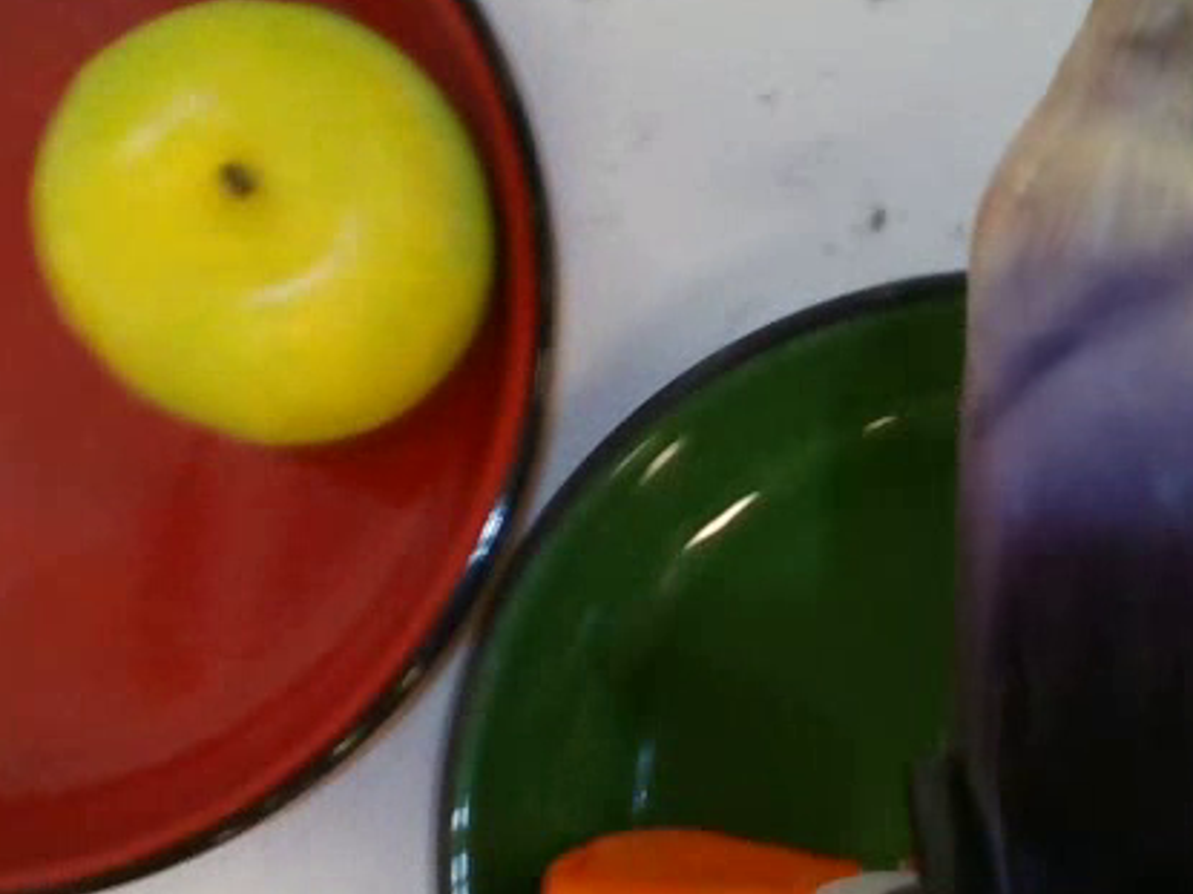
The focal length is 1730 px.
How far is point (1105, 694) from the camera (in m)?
0.152
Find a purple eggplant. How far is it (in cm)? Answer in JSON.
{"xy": [1111, 484], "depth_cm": 15.2}
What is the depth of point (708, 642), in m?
0.362
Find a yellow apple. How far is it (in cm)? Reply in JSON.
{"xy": [260, 217], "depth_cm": 31.3}
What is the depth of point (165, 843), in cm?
34.7
